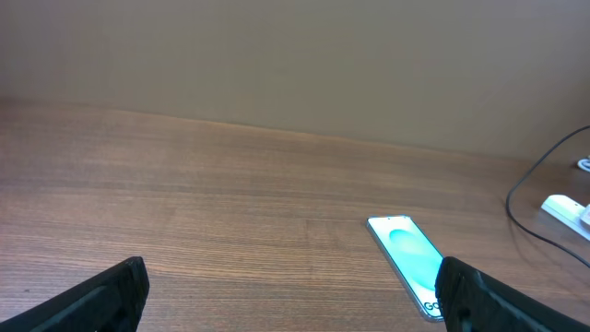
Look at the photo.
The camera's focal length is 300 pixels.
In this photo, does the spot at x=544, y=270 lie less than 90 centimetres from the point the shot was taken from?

Yes

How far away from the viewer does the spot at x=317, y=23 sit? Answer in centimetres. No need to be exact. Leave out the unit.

54

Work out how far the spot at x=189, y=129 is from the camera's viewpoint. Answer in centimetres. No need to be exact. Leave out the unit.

56

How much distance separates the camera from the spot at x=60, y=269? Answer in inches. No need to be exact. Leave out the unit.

11

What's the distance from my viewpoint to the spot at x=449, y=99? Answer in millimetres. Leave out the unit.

626

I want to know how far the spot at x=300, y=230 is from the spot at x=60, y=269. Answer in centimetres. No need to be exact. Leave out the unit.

25

